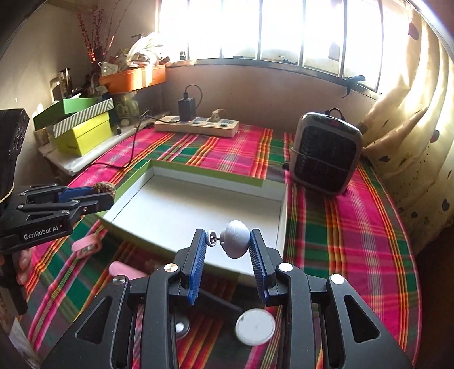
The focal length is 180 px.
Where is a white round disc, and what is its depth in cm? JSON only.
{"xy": [255, 326], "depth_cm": 11.2}
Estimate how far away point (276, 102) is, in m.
0.508
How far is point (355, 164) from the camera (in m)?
0.221
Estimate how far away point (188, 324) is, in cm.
12.1
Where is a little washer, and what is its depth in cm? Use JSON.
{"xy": [211, 238], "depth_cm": 12.2}
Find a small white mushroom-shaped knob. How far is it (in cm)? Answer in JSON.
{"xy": [235, 240], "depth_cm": 10.3}
